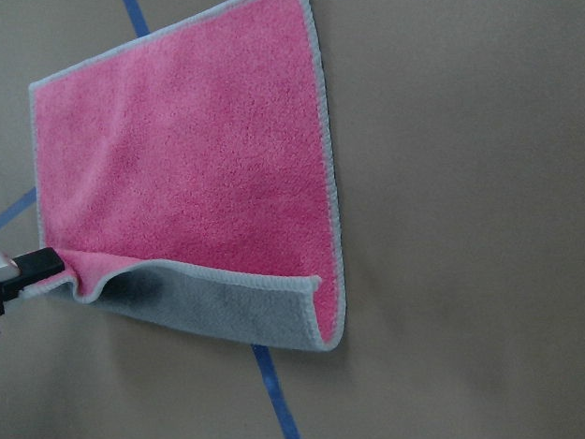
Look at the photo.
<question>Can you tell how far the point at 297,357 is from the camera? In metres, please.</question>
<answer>Approx. 0.236 m</answer>
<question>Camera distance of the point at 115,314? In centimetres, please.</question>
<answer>Approx. 29.8 cm</answer>
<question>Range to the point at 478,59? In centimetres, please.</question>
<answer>Approx. 19.1 cm</answer>
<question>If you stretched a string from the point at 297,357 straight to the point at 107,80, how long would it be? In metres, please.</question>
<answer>Approx. 0.224 m</answer>
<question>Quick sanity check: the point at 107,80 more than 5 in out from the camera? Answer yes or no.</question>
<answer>Yes</answer>
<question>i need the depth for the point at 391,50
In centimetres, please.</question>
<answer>Approx. 20.8 cm</answer>
